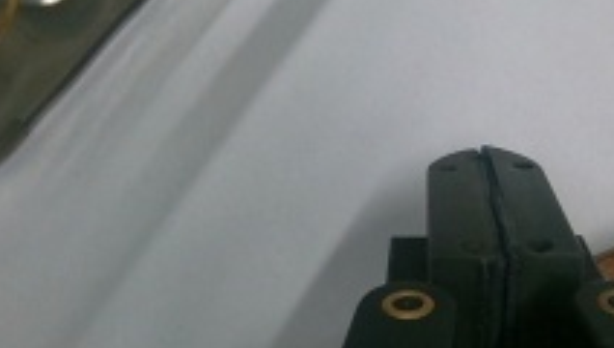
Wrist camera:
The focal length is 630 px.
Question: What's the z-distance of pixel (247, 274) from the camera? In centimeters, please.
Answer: The depth of pixel (247, 274) is 11.2 cm.

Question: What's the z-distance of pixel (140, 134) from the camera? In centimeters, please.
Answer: The depth of pixel (140, 134) is 12.4 cm.

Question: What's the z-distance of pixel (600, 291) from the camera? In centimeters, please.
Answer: The depth of pixel (600, 291) is 6.6 cm.

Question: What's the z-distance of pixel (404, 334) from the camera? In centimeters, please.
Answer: The depth of pixel (404, 334) is 6.3 cm.

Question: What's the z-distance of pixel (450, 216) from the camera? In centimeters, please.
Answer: The depth of pixel (450, 216) is 8.1 cm.

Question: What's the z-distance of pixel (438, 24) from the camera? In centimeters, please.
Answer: The depth of pixel (438, 24) is 12.7 cm.

